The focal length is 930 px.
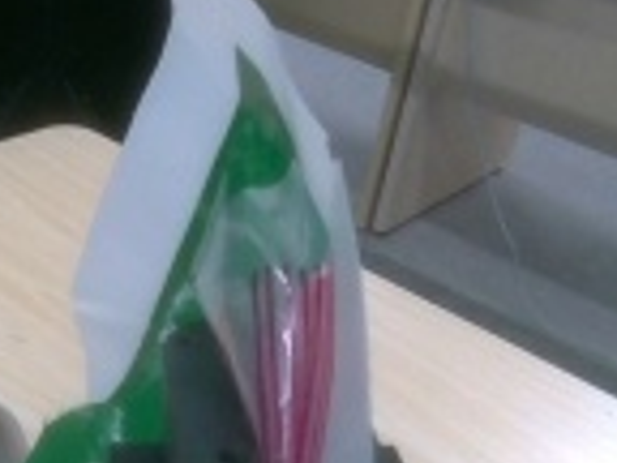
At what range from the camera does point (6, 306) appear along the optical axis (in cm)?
46.7

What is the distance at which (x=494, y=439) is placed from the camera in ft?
1.492

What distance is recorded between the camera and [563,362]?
1.726 metres

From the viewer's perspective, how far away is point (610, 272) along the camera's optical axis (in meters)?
2.037

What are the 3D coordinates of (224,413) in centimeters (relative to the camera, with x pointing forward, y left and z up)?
(8.6, 0.8, -1.7)

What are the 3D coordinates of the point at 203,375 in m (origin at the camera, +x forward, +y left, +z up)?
(0.093, 0.011, -0.015)

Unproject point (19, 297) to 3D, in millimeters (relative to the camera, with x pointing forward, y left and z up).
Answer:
(476, 153, -35)

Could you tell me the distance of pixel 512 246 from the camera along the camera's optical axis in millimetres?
2056

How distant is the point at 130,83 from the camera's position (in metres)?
1.368

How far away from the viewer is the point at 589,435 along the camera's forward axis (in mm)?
474

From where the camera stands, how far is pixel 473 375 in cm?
49.7

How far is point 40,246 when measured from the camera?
524 mm
